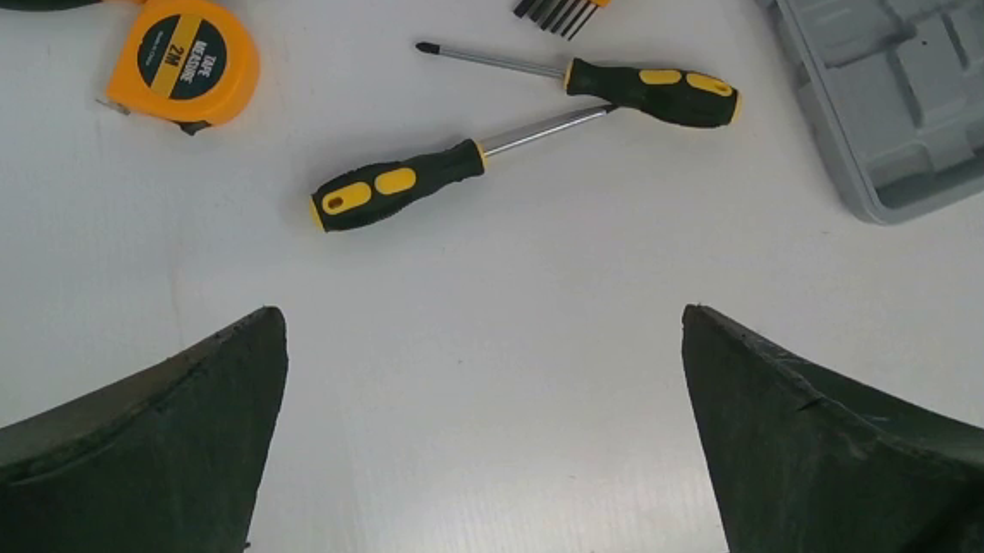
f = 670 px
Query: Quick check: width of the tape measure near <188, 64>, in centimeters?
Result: For the tape measure near <188, 64>, the width is 5.9 cm.
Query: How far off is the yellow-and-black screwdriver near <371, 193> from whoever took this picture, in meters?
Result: Measured from the camera, the yellow-and-black screwdriver near <371, 193> is 0.299 m away.
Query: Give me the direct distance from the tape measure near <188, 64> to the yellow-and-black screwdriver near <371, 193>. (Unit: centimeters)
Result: The distance from the tape measure near <188, 64> to the yellow-and-black screwdriver near <371, 193> is 10.4 cm.
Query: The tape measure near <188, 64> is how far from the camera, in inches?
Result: The z-distance from the camera to the tape measure near <188, 64> is 12.0 in.
